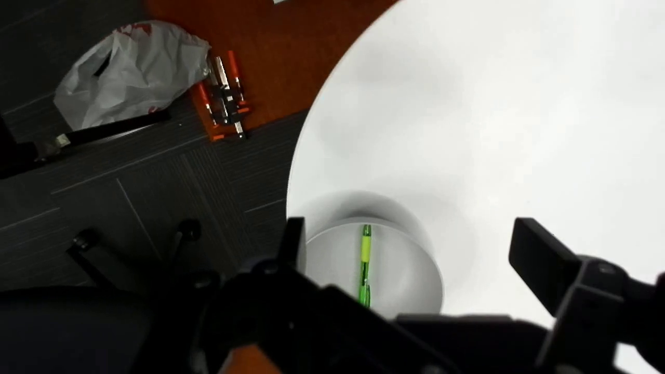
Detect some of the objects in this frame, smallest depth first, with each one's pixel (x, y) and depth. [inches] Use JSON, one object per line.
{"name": "white bowl", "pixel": [403, 278], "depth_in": 18.2}
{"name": "green pen", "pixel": [364, 299], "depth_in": 18.5}
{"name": "black office chair", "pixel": [104, 328], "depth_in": 33.7}
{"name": "white plastic bag", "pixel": [139, 69], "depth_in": 34.4}

